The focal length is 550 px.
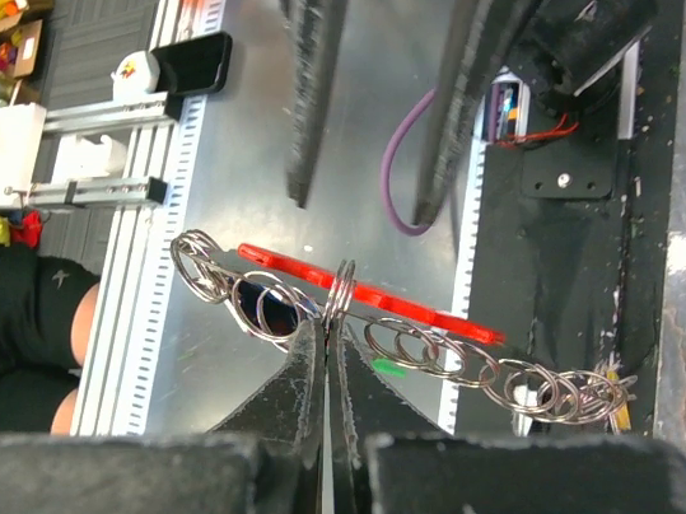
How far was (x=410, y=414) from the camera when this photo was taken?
0.274 ft

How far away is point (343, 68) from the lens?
585 mm

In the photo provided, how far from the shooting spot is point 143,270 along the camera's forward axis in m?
0.664

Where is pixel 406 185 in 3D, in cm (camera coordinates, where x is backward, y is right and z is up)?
(-52.2, 6.0, 6.8)

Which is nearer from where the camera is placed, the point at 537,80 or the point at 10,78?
the point at 537,80

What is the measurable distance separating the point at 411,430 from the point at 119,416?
0.643 meters

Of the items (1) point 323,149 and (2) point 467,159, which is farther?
(1) point 323,149

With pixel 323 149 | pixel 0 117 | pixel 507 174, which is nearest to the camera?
pixel 507 174

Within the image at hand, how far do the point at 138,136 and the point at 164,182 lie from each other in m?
0.094

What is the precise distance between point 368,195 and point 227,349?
0.221 m

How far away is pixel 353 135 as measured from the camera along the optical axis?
1.844 feet

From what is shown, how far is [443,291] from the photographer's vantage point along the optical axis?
481 mm

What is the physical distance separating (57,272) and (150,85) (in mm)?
337

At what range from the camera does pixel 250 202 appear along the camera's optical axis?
60.8cm

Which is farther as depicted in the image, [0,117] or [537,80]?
[0,117]

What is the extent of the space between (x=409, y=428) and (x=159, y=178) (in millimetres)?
664

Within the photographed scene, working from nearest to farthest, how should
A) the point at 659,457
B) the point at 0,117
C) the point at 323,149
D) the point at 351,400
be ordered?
1. the point at 659,457
2. the point at 351,400
3. the point at 323,149
4. the point at 0,117

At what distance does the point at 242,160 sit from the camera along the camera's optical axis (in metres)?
0.626

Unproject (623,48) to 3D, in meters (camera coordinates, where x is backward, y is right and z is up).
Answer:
(-0.356, 0.180, 0.134)

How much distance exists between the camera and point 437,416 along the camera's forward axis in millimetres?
461

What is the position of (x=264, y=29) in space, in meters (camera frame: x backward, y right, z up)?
(-0.653, -0.094, 0.270)

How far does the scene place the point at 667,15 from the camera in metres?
0.445

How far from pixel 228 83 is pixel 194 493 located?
68.2 cm
